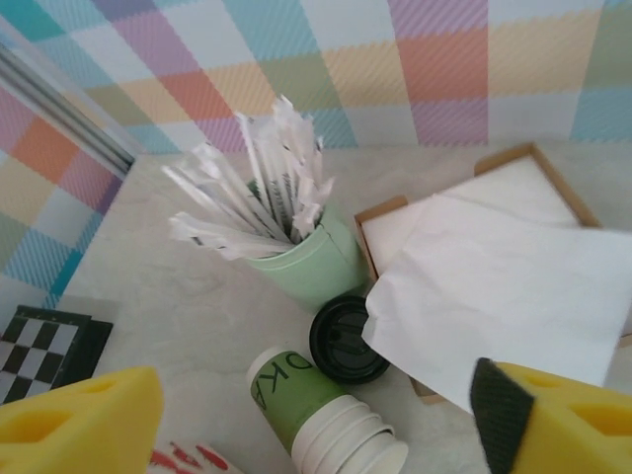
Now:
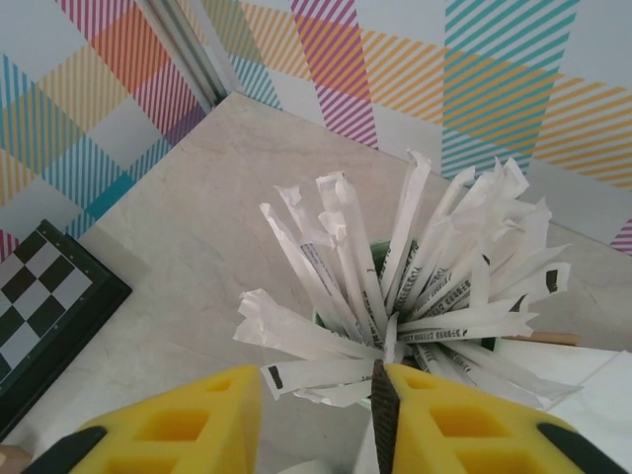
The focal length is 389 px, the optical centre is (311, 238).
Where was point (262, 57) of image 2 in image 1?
[150, 118]
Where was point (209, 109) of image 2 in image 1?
[124, 175]
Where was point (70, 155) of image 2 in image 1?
[23, 248]
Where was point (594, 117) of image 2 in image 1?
[353, 67]
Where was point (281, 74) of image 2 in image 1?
[168, 124]
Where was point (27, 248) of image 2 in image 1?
[12, 331]
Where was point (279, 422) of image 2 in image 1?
[254, 349]
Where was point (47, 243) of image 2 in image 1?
[29, 319]
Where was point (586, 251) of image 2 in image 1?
[407, 153]
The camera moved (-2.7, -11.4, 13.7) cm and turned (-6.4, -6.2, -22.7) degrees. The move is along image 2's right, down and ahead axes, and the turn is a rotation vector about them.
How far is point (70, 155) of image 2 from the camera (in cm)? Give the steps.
Same point in image 1: (23, 248)
Lens distortion: small
With the camera's turn undone = (23, 248) rotated by (6.4, 6.2, 22.7) degrees = (103, 108)
Parallax in y = 108 − 155 = -47 px
Pixels from centre = 108 − 238 = -130 px
Depth = (focal length × move down − pixels from centre × move ahead) / parallax = (389 × (-11.4) − (-130) × 13.7) / (-47) = (-4434.6 − (-1781)) / (-47) = -2653.6 / (-47) = 56.5 cm
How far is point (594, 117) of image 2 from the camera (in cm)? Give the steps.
Same point in image 1: (353, 67)
Lens distortion: small
With the camera's turn undone = (353, 67) rotated by (6.4, 6.2, 22.7) degrees = (476, 49)
Parallax in x = 476 − 594 = -118 px
Pixels from centre = 476 − 311 = 165 px
Depth = (focal length × move right − pixels from centre × move ahead) / parallax = (389 × (-2.7) − 165 × 13.7) / (-118) = (-1050.3 − 2260.5) / (-118) = -3310.8 / (-118) = 28.1 cm
